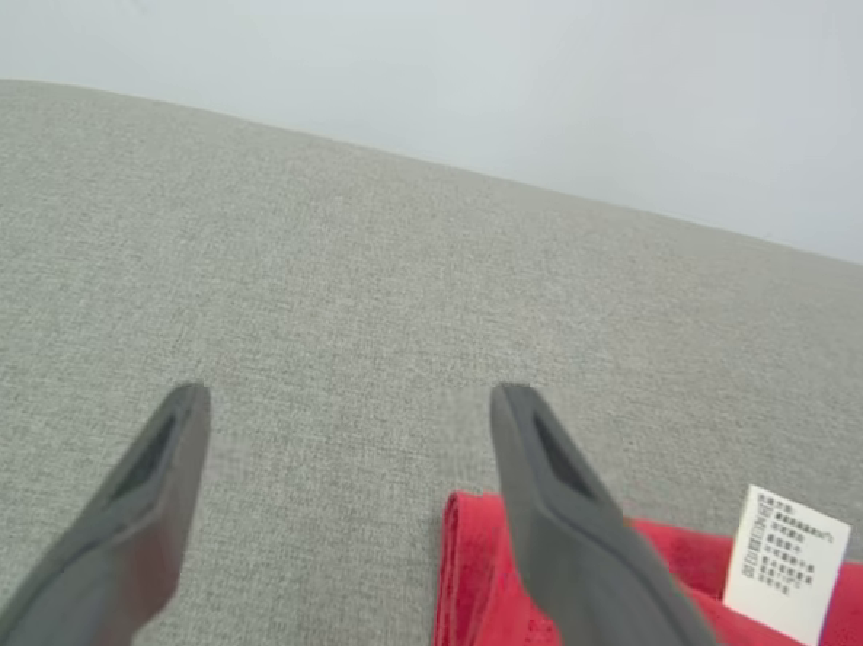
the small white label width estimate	2.5 cm
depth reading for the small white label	16.5 cm
